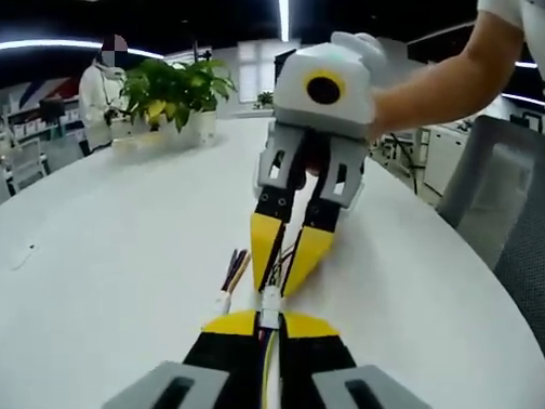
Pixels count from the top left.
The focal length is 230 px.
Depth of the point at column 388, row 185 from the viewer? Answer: 0.373 m
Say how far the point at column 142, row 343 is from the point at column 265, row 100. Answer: 4.343 m
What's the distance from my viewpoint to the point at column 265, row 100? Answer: 3.947 m
